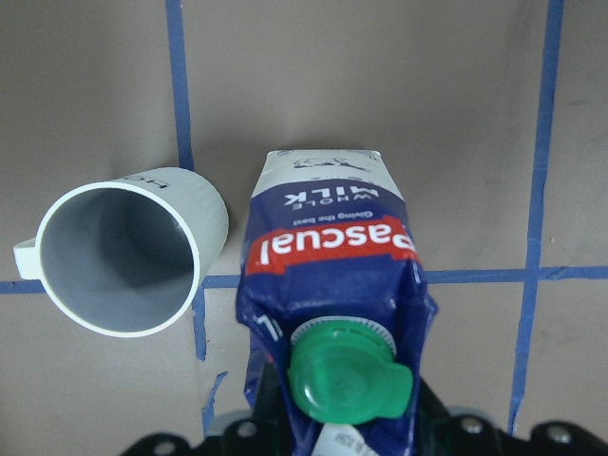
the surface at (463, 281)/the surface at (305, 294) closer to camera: the surface at (305, 294)
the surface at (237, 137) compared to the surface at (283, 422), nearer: the surface at (283, 422)
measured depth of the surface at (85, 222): 256mm
